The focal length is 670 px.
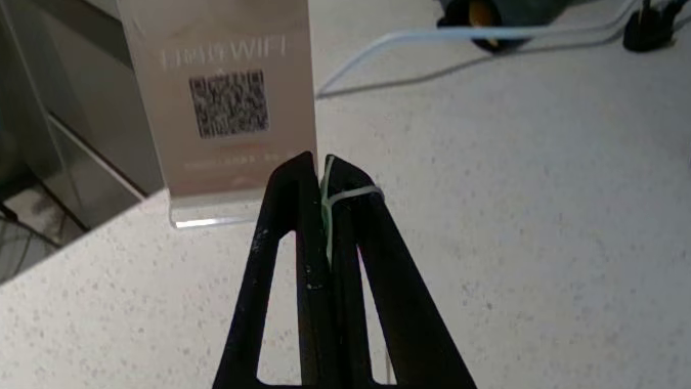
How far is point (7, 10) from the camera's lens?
3.466ft

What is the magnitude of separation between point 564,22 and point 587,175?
0.606 ft

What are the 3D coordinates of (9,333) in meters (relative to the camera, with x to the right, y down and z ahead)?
(-0.190, 0.078, 0.355)

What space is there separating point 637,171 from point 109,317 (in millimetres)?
339

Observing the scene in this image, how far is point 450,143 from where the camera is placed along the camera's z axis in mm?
471

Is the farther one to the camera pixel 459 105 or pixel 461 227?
pixel 459 105

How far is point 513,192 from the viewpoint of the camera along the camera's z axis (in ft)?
1.432

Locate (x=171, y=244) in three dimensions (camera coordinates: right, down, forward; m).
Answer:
(-0.108, 0.031, 0.405)

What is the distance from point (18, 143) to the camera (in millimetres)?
1561

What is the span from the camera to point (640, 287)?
0.382 m

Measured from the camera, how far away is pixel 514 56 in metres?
0.547

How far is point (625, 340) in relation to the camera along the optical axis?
1.170 ft

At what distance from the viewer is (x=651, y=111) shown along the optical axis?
494 mm

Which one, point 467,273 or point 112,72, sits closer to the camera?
point 467,273

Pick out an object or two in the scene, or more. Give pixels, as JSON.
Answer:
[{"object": "white string", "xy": [353, 192]}]

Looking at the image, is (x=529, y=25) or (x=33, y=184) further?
(x=33, y=184)

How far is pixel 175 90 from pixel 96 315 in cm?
13.6

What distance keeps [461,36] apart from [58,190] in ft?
4.049
